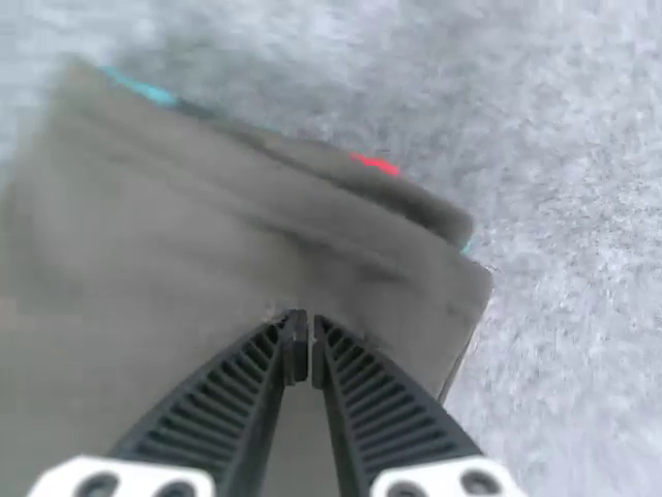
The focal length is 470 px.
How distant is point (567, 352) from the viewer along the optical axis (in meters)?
0.243

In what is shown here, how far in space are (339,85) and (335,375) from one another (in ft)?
0.461

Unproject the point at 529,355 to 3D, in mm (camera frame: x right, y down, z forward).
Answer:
(102, 56, 238)

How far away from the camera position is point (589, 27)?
22.9cm

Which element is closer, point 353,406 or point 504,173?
point 353,406

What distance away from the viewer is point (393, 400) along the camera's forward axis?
0.096 metres

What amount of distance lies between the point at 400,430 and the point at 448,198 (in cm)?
15.1

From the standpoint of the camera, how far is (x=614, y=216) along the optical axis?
0.792 ft

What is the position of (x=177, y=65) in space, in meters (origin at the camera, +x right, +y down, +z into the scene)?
(-0.061, -0.073, 0.191)

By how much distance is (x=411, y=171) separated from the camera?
0.217 metres

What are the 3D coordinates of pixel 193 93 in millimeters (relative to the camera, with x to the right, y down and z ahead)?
(-55, -62, 194)

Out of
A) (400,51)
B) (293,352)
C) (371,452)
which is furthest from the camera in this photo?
(400,51)

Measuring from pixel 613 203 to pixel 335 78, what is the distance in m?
0.156

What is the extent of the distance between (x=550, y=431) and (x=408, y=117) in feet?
0.579

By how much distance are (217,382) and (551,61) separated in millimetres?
216

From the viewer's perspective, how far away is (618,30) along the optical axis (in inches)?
9.18

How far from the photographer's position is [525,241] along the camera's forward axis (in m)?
0.232

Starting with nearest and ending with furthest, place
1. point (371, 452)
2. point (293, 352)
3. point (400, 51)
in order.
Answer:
point (371, 452), point (293, 352), point (400, 51)

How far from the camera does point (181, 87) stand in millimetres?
192

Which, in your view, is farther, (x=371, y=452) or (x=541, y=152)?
(x=541, y=152)

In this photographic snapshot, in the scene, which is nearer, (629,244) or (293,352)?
(293,352)

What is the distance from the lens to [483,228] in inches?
8.94

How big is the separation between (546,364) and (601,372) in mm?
34
